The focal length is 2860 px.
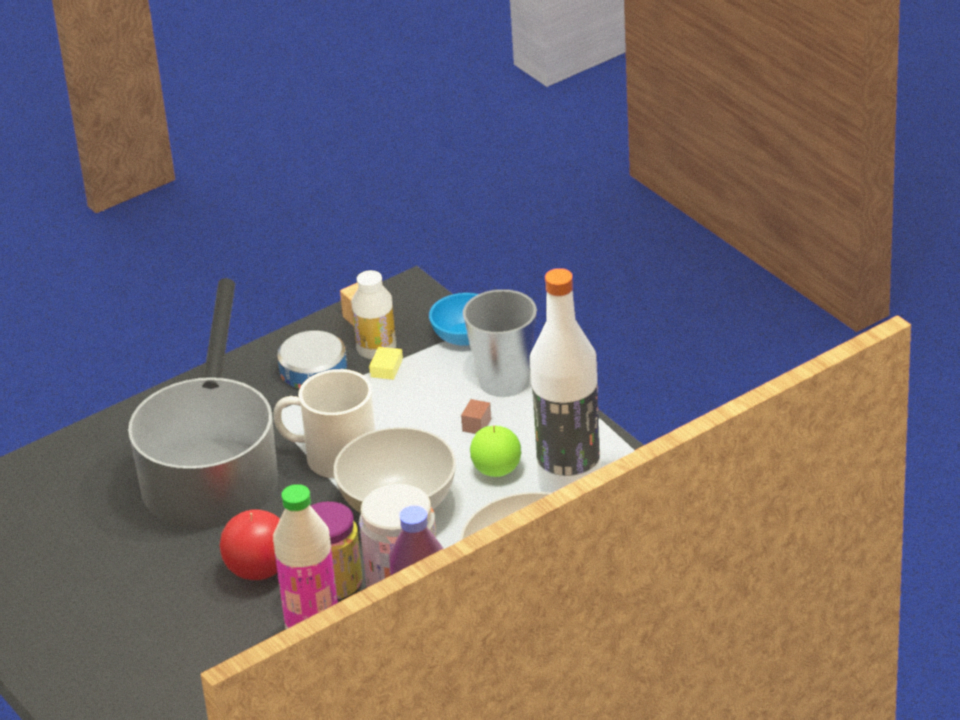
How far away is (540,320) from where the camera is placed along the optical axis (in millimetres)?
5114

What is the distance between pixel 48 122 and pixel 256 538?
2646mm

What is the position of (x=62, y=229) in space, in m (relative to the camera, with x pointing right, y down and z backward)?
(-0.793, -0.248, -5.434)

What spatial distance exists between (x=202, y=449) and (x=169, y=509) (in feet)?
0.451

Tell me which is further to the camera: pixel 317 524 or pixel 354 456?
pixel 354 456

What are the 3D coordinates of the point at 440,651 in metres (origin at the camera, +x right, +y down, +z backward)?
(-0.037, 0.276, -2.710)

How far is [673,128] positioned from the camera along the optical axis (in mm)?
5258

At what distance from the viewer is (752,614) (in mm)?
2981

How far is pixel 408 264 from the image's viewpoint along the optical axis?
527.5 cm

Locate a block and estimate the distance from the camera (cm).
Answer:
(386, 363), 358.1 cm

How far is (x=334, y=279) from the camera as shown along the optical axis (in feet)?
17.229

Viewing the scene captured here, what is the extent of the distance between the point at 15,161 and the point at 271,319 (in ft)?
2.560

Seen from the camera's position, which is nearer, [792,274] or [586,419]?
[586,419]

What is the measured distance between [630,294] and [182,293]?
0.821 metres

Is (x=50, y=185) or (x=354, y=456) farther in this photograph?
(x=50, y=185)

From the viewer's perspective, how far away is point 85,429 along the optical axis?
11.628 feet

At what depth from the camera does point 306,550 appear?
10.257 ft

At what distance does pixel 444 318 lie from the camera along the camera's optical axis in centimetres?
365.7
